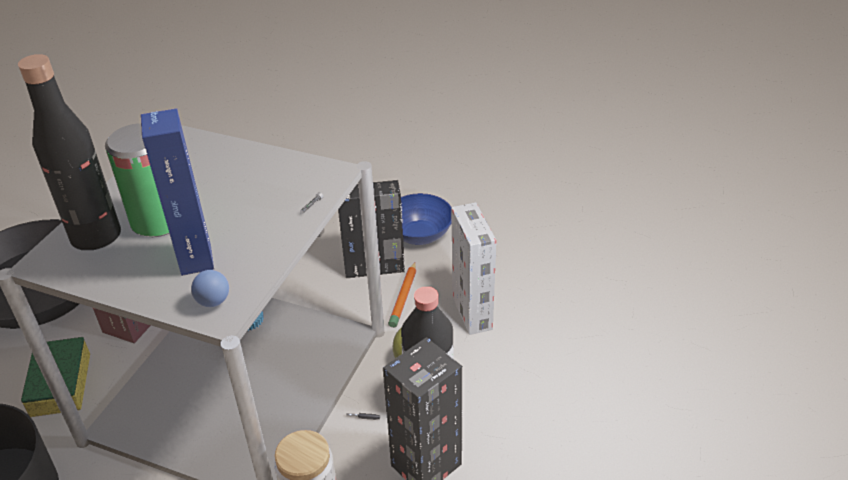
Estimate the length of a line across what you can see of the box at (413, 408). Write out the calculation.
Real size ≈ 9.3 cm
Endpoints: (386, 408), (462, 408)
Apparent size = 462 - 386 = 76 px
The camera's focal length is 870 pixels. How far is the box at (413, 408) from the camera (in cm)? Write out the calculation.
Depth = focal length * real size / apparent size = 870 * 9.3 / 76 = 106.5 cm
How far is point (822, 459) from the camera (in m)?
1.141
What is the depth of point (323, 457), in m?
0.993
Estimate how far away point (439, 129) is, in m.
1.751
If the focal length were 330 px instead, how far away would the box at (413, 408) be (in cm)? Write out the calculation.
Depth = focal length * real size / apparent size = 330 * 9.3 / 76 = 40.4 cm
